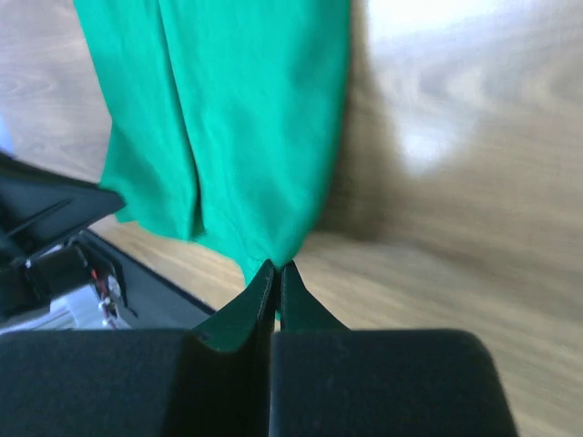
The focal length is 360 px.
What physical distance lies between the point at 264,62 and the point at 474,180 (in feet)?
0.338

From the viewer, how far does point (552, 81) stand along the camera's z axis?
10.6 centimetres

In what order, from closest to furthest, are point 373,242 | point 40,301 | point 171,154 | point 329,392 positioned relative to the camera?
point 329,392 < point 373,242 < point 171,154 < point 40,301

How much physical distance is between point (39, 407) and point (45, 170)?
0.971 ft

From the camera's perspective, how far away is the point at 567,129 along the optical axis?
108 mm

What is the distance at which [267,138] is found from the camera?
0.178 metres

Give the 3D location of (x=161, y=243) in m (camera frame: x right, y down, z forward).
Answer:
(-0.123, 0.022, 0.333)

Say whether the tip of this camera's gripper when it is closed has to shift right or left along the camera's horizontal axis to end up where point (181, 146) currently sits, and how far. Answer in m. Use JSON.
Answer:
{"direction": "left", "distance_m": 0.067}

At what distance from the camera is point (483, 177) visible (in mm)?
128

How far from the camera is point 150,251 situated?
1.176 feet

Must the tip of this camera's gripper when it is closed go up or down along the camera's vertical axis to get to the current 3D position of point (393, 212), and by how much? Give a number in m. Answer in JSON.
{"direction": "up", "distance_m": 0.023}

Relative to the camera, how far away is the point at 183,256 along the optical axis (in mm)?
313

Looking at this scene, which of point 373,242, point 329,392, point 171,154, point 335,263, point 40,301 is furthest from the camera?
point 40,301

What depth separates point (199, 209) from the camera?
0.251 m

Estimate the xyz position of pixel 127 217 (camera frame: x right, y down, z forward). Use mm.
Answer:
(-136, -3, 293)

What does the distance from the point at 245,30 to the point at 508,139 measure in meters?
0.122

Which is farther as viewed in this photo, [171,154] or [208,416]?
[171,154]

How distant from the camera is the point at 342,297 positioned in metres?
0.199

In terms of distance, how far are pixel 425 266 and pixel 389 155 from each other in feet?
0.169

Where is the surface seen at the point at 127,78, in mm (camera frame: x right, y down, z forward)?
(-117, -100, 249)

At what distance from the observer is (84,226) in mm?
276

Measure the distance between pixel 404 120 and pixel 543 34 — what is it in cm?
5.0

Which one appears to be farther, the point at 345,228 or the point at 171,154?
the point at 171,154

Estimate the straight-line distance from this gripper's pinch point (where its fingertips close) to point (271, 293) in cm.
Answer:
3.9

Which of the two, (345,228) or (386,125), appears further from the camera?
(345,228)

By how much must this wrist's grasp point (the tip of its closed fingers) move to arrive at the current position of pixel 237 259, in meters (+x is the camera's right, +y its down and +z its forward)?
(-0.032, 0.006, 0.089)

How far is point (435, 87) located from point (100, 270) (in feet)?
1.573
